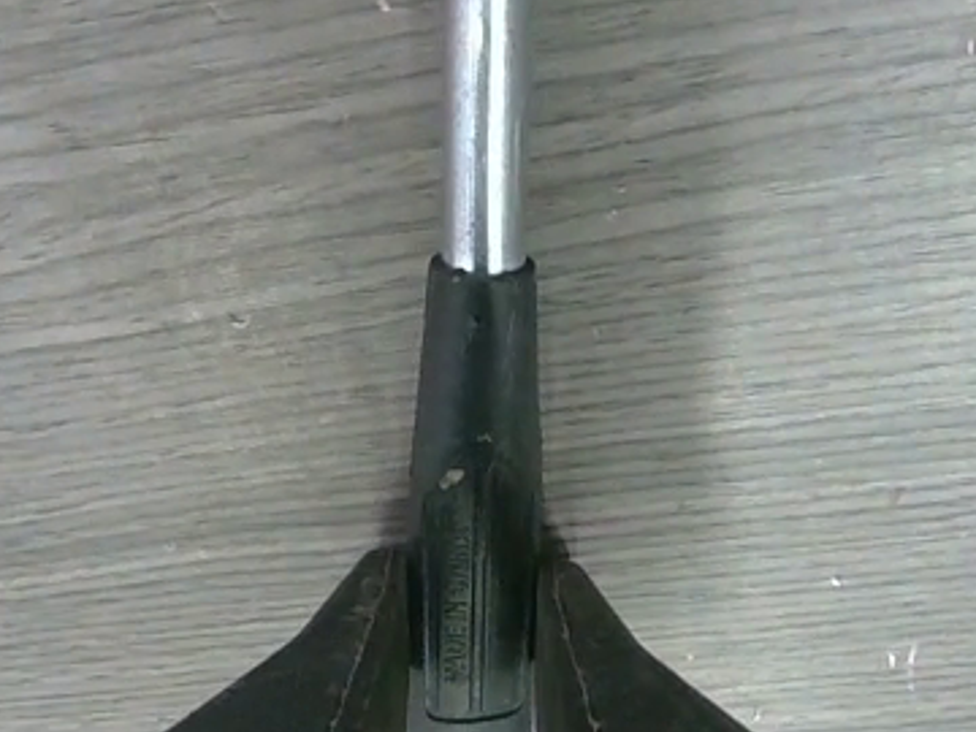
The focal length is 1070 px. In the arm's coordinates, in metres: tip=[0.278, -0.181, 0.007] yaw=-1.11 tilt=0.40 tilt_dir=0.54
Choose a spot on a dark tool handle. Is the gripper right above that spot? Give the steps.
Dark tool handle: at (478, 424)
Going straight down, the gripper lands at: (467, 575)
Offset right in the picture ≈ 0.002 m
Offset up in the picture ≈ 0.028 m
Picture right, in the arm's axes = (cos(yaw), sin(yaw)) = (cos(-1.11), sin(-1.11)) = (0.445, -0.896)
Picture up, in the arm's axes = (-sin(yaw), cos(yaw)) = (0.896, 0.445)
Move = offset right × picture right + offset up × picture up = 0.002 × (0.445, -0.896) + 0.028 × (0.896, 0.445) = (0.026, 0.011) m
New position = tip + move = (0.278, -0.181) + (0.026, 0.011) = (0.304, -0.170) m
Length of the move = √(0.026² + 0.011²) = 0.028 m
Lined up (within 0.02 m)? 0.028 ≥ 0.02, so no
